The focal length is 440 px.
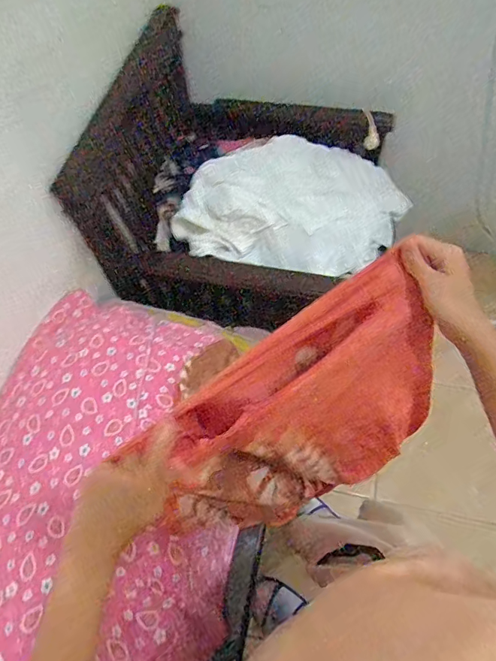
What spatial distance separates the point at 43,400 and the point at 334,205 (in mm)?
849

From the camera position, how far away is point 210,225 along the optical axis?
1.037 metres

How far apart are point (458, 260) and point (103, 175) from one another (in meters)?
0.872

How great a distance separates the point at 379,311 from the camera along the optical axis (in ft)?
1.425

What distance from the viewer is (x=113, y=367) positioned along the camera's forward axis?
0.783 metres

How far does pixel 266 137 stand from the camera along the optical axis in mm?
1257

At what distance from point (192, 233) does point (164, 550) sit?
2.260 ft

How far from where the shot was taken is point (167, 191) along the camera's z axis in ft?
3.728

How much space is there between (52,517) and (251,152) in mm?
973

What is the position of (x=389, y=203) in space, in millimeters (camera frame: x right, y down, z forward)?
(407, -366, 1265)

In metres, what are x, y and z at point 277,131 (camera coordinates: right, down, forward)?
(0.086, -0.576, 1.276)

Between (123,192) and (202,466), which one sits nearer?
(202,466)

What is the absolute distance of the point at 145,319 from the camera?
3.047 feet

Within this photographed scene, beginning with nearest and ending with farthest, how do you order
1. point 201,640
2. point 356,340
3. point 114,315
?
point 356,340 → point 201,640 → point 114,315

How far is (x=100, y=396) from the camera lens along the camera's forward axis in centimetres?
74.8

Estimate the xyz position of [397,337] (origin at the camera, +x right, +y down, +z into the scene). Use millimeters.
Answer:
(152, 7, 445)

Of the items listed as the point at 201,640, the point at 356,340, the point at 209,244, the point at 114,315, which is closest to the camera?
the point at 356,340

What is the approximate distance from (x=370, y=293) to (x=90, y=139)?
86.4 cm

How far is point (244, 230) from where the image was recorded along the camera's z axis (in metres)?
1.033

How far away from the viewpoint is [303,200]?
1.119 m

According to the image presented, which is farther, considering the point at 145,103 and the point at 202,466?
the point at 145,103

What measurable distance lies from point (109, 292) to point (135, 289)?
6.4 cm
